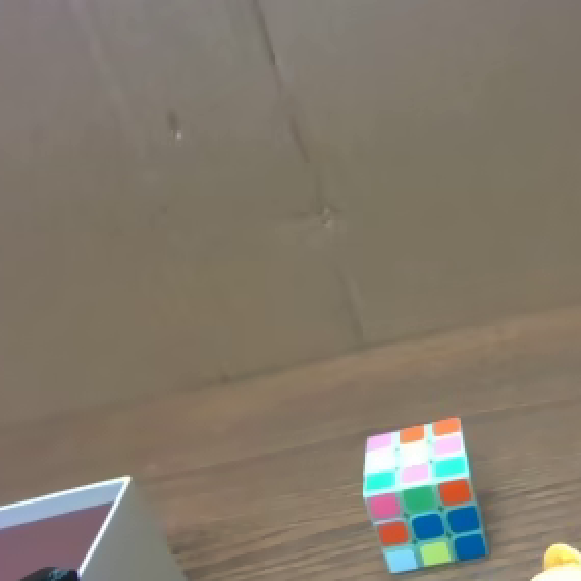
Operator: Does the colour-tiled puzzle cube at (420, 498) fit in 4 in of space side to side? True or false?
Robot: True.
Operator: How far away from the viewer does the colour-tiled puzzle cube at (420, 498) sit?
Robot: The depth is 34.0 cm.
